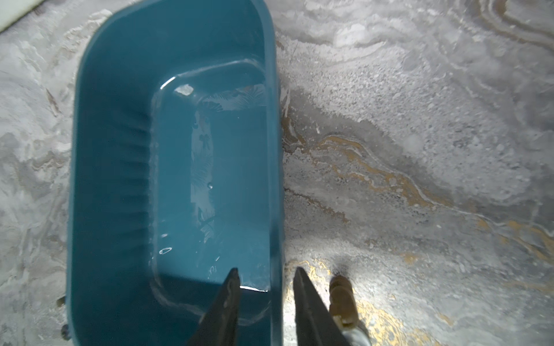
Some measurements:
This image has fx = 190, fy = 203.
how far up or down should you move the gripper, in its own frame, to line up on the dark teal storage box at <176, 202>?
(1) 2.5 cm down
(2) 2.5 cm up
1
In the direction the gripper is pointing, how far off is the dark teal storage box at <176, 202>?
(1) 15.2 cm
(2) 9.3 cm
2
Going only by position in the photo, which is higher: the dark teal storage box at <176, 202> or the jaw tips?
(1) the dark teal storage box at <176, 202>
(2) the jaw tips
1
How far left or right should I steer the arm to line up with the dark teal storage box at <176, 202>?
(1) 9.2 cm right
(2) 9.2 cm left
2
